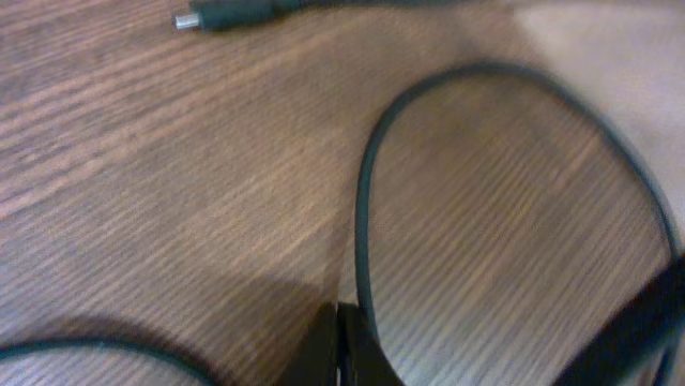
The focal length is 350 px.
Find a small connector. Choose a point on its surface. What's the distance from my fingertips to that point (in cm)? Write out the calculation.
Where the fingertips would meet: pixel (338, 319), depth ≈ 9.5 cm
Small connector: pixel (217, 15), depth ≈ 10.7 cm
Ahead = object depth − fingertip depth = 10.7 − 9.5 = 1.2 cm
Right of the fingertips ≈ -3.7 cm
Down from the fingertips ≈ -9.0 cm
Straight-line distance = √(ahead² + right² + down²) = √(1.2² + (-3.7)² + (-9.0)²) = 9.8 cm
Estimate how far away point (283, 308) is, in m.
0.096
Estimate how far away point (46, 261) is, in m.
0.081
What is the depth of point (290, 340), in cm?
9.4
